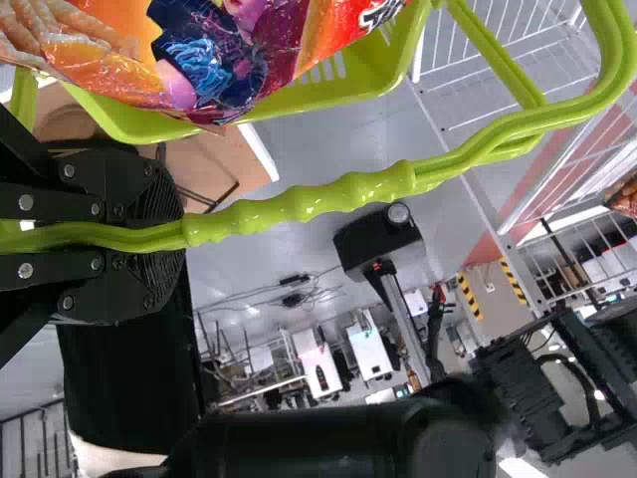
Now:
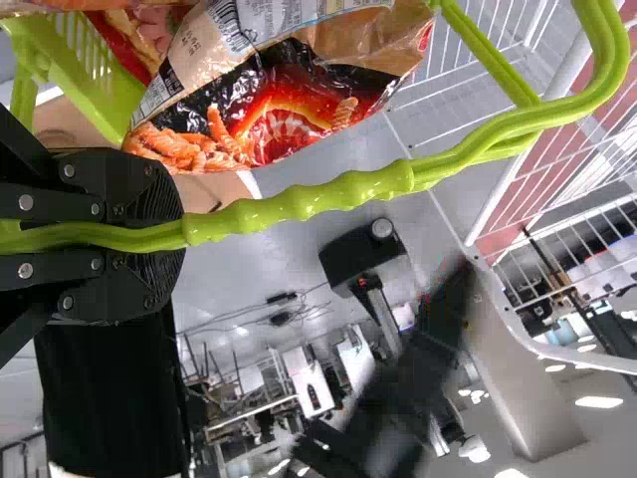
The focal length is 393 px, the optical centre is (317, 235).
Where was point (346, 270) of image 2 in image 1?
[361, 254]
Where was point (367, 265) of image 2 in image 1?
[382, 250]
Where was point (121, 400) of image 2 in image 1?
[139, 375]
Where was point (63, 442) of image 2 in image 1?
[83, 412]
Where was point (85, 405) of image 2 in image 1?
[104, 378]
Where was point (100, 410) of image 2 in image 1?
[118, 384]
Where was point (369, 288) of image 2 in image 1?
[383, 273]
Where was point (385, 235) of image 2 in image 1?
[401, 220]
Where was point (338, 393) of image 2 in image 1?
[346, 376]
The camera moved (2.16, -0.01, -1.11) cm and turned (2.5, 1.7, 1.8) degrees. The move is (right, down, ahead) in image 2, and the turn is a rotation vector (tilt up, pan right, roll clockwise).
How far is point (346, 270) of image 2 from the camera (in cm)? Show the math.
In image 1: (361, 254)
Lens distortion: small
Corrected for the turn = (361, 254) rotated by (-2.5, -1.7, -1.8) degrees = (350, 270)
Disparity in x = 350 - 346 = 4 px, too small to triangulate
Estimated depth ≈ 264.1 cm
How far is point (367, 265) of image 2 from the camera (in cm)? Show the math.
In image 1: (382, 250)
Lens distortion: small
Corrected for the turn = (382, 250) rotated by (-2.5, -1.7, -1.8) degrees = (371, 265)
Disparity in x = 371 - 367 = 4 px, too small to triangulate
Estimated depth ≈ 259.8 cm
